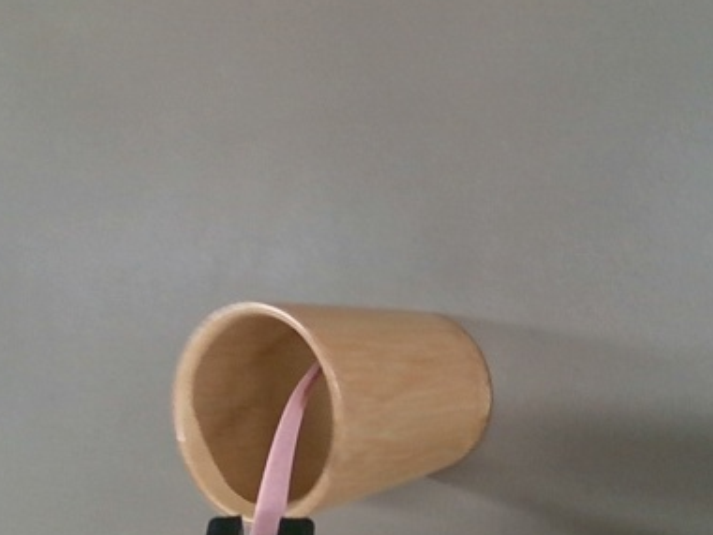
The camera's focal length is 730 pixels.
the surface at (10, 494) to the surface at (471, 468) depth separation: 19.1 cm.
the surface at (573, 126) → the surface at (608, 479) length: 15.8 cm.
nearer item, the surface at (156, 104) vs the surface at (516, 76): The surface at (516, 76).
